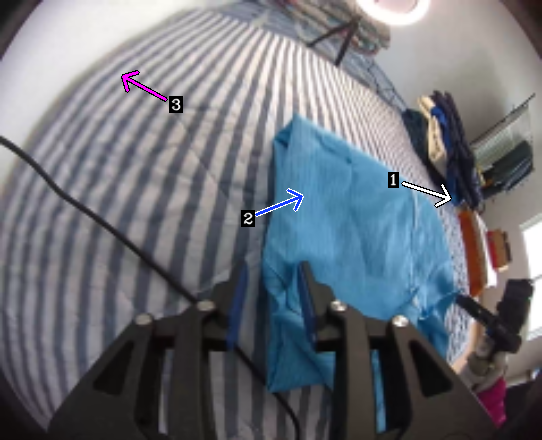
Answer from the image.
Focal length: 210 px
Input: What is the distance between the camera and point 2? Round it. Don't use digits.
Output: Sixteen centimetres.
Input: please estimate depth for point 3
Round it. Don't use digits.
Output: Sixteen centimetres.
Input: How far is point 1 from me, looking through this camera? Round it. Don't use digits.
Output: Forty-five centimetres.
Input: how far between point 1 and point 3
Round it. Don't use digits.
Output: Seventy-seven centimetres.
